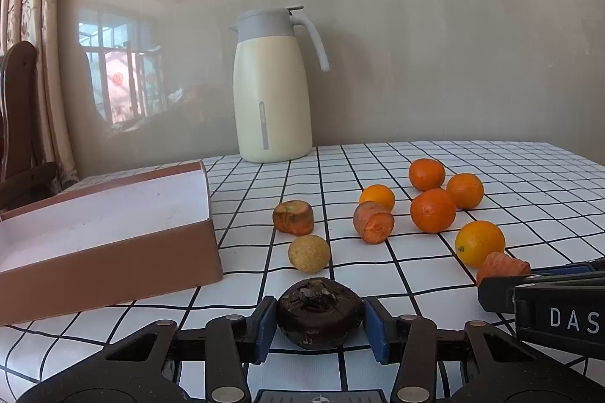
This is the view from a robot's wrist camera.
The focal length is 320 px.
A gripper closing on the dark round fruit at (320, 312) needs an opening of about 3.5 cm.
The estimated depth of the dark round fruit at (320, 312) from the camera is 13.8 cm.
